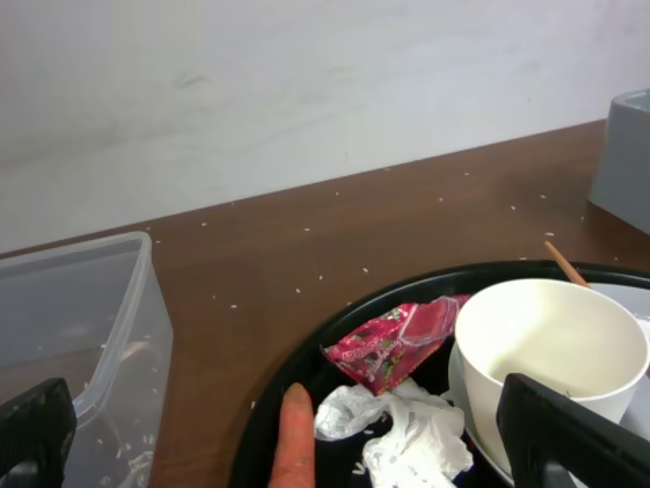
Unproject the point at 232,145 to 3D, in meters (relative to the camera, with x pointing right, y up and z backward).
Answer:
(-0.124, 0.131, -0.579)

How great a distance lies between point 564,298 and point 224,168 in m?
0.459

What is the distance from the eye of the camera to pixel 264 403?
0.876 feet

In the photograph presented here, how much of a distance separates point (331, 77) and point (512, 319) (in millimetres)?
414

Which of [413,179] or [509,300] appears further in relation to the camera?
[413,179]

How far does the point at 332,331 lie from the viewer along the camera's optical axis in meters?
0.309

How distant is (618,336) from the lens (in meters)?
0.216

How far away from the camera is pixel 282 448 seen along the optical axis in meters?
0.237

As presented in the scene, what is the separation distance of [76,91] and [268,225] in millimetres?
286

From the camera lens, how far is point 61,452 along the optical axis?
86 mm

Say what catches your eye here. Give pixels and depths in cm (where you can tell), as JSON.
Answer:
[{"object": "clear tub", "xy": [18, 354]}, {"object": "wrapper", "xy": [390, 338], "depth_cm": 30.6}]

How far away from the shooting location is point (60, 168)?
54.9 cm

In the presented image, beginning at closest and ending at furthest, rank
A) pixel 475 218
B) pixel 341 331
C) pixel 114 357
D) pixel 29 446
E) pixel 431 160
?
pixel 29 446 → pixel 114 357 → pixel 341 331 → pixel 475 218 → pixel 431 160

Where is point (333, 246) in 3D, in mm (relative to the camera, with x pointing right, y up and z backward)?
(9, -2, -482)

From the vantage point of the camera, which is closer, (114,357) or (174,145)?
(114,357)

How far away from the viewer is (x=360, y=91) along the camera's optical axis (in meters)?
0.578

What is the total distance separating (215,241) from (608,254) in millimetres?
402

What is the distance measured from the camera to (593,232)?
444 millimetres
